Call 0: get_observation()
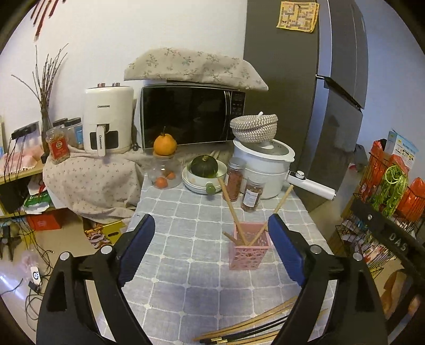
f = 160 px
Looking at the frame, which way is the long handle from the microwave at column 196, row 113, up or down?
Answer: Down
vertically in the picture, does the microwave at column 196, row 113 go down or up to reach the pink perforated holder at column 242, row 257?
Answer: Down
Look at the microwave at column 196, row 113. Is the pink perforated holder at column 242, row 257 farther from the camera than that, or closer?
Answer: Closer
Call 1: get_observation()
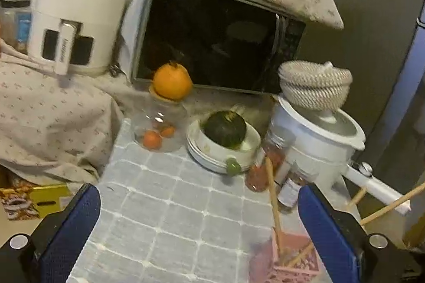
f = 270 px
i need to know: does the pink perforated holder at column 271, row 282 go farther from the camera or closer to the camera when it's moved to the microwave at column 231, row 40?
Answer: Farther
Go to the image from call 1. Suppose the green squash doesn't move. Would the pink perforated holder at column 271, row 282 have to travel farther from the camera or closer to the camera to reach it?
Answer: Farther
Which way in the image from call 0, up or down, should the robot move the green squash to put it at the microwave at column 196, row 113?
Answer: Up
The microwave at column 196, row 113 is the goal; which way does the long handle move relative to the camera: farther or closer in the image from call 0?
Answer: Farther
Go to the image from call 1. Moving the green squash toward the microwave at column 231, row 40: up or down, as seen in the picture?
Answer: Up
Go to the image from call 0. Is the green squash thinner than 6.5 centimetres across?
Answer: No
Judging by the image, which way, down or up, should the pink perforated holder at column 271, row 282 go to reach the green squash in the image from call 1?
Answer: Up
